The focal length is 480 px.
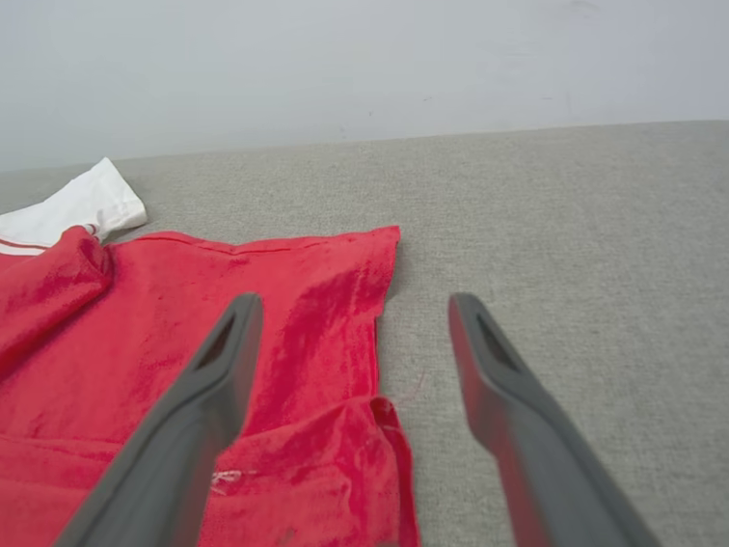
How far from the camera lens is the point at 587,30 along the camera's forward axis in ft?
1.668

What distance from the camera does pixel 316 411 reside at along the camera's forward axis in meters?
0.202

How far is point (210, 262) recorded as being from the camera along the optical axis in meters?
0.289

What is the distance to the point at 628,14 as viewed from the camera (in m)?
0.494

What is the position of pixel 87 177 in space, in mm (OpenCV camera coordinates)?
(-233, -81, 387)

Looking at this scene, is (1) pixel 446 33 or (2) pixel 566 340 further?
(1) pixel 446 33

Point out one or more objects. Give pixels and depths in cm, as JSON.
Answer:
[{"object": "small white tag", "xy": [229, 478], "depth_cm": 18.0}]

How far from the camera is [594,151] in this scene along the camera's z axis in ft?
1.204

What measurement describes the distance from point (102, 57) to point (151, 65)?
6.6 cm

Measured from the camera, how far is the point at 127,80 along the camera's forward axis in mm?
596

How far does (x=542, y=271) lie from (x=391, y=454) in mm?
139

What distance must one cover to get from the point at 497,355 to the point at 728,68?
2.010 ft

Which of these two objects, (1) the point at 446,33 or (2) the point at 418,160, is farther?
(1) the point at 446,33

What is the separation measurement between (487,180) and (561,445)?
29.6 cm

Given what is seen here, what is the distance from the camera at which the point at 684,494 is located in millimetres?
168

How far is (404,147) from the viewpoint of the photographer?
42.2 cm

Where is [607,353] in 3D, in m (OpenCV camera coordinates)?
(0.110, 0.036, 0.215)

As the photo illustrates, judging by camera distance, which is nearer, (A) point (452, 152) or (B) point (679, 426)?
(B) point (679, 426)
